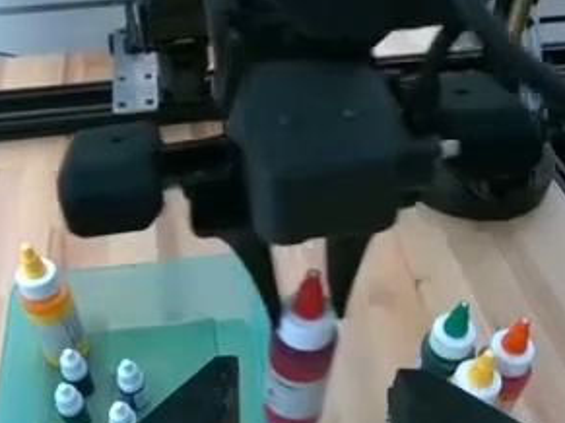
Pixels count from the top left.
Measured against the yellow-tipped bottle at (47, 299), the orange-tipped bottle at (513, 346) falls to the right in the image.
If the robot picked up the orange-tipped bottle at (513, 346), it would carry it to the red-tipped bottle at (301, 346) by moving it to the left in the frame.
